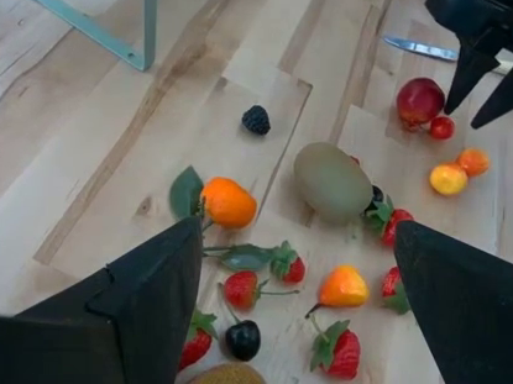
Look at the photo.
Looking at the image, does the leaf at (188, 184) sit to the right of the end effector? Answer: Nope.
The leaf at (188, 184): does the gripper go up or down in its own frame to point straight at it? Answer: Down.
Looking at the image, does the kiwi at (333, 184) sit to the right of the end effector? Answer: Yep.
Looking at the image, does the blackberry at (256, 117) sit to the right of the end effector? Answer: Nope.
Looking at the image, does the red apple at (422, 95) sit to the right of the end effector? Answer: Yep.
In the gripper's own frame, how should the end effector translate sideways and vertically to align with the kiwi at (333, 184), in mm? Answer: 44 millimetres to the right, then 67 millimetres down.
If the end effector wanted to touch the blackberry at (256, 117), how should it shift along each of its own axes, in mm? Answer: 18 millimetres to the left, then 27 millimetres down, then 254 millimetres forward.
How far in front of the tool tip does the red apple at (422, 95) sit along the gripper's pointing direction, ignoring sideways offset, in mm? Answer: 306 millimetres.
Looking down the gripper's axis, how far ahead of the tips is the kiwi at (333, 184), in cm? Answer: 19.7 centimetres.
